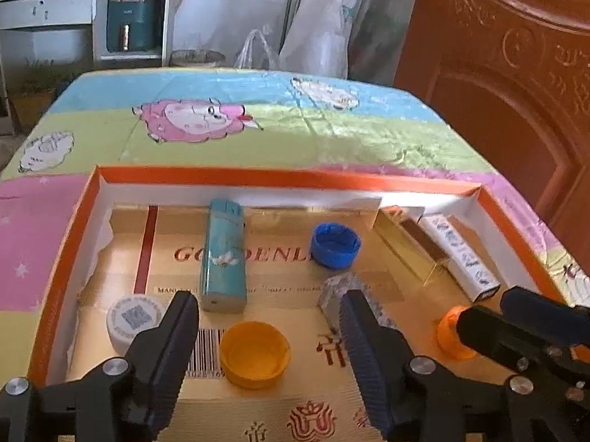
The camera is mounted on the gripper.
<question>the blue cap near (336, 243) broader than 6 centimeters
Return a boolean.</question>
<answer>False</answer>
